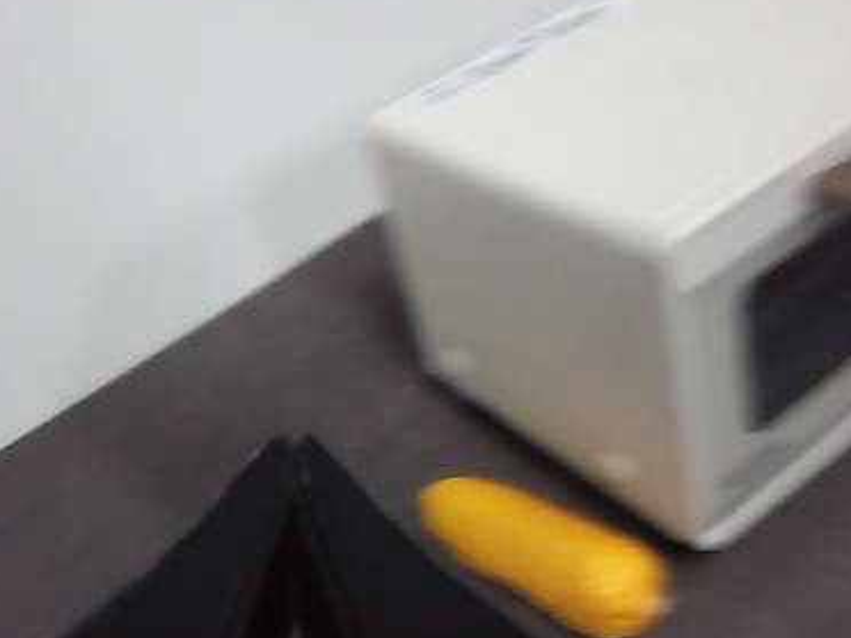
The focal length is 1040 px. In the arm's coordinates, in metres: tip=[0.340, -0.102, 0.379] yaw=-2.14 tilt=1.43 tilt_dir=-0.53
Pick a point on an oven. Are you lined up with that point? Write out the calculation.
Oven: pixel (687, 218)
Spot straight below the gripper: below the image
Error right in the image ≈ 0.124 m
Error up in the image ≈ 0.286 m
Image right, in the arm's axes = (cos(yaw), sin(yaw)) = (cos(-2.14), sin(-2.14)) = (-0.539, -0.842)
Image up, in the arm's axes = (-sin(yaw), cos(yaw)) = (0.842, -0.539)
Move = error right · image right + error up · image up = 0.124 · (-0.539, -0.842) + 0.286 · (0.842, -0.539) = (0.174, -0.259) m
Target = tip + move = (0.340, -0.102) + (0.174, -0.259) = (0.514, -0.361) m
Length of the move = √(0.174² + (-0.259)²) = 0.312 m
Lined up (within 0.02 m)? 0.312 ≥ 0.02, so no
